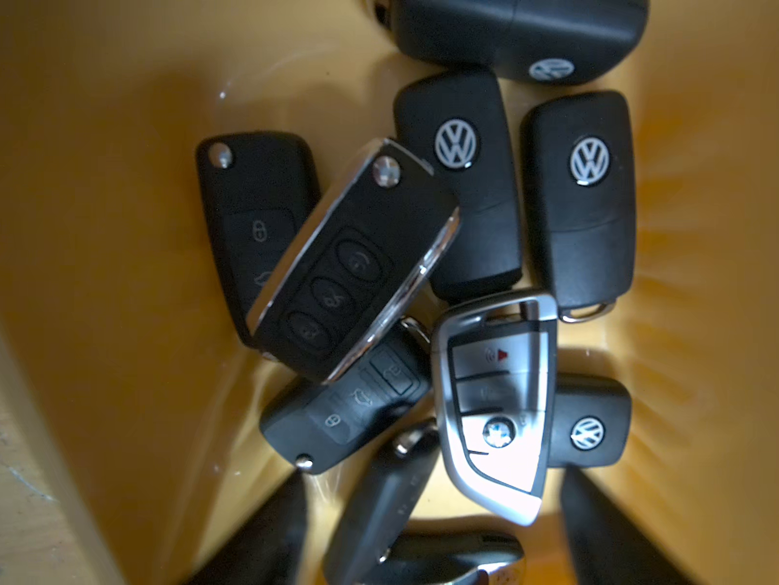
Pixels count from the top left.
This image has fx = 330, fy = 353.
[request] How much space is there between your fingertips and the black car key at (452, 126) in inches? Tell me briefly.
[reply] 3.7 inches in a straight line.
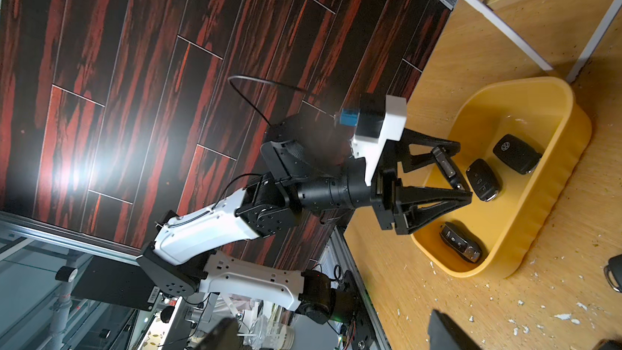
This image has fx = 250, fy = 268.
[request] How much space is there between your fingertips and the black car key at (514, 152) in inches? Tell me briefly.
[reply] 14.5 inches in a straight line.
